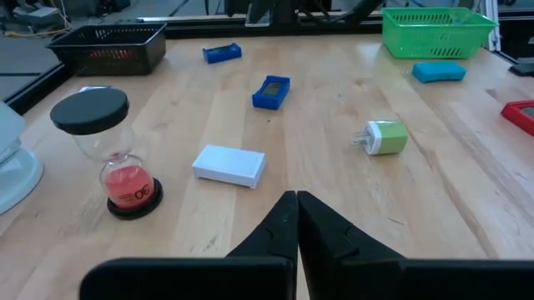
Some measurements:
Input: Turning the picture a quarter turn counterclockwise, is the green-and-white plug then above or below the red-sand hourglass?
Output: above
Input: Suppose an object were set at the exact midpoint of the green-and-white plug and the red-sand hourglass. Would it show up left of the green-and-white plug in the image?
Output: yes
